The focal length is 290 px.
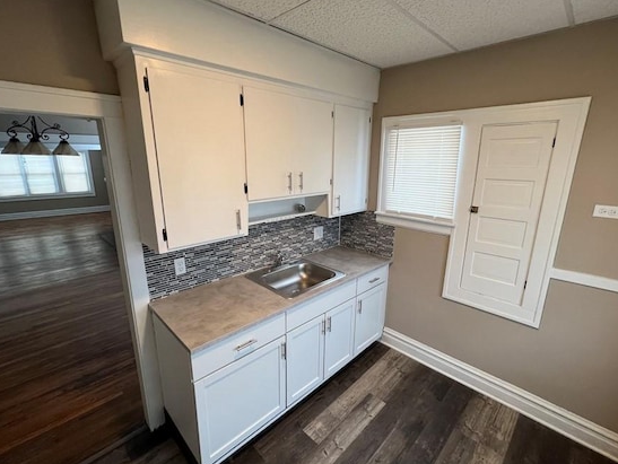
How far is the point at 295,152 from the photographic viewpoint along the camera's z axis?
199 centimetres

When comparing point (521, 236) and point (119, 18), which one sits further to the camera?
point (521, 236)

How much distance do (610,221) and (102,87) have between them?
2800mm

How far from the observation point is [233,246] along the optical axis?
2.15 meters

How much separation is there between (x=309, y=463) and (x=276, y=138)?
2.02 metres

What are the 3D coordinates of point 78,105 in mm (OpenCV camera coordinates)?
(-1082, -594, 1363)

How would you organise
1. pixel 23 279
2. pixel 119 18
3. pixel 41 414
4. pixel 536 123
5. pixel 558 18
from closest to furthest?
1. pixel 119 18
2. pixel 558 18
3. pixel 536 123
4. pixel 41 414
5. pixel 23 279

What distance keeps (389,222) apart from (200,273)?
163 cm

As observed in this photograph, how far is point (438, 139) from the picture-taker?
2.18 metres

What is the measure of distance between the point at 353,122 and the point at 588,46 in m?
1.41

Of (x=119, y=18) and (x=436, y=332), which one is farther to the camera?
(x=436, y=332)

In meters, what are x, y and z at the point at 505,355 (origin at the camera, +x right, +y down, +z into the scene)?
(1.45, 0.91, 2.11)

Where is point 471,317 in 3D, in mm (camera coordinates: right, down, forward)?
(1273, 673, 2233)

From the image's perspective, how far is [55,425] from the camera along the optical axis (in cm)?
200

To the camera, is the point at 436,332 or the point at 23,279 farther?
the point at 23,279

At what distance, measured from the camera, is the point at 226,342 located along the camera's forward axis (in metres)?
1.52

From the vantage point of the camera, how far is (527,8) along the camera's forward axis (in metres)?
1.38

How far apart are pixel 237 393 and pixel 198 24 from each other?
193 centimetres

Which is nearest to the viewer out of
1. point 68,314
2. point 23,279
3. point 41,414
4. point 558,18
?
point 558,18

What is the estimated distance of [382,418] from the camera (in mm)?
2040

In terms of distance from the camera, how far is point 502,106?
6.09ft

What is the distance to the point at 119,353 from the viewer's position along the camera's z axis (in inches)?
107

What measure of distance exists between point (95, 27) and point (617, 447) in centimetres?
370
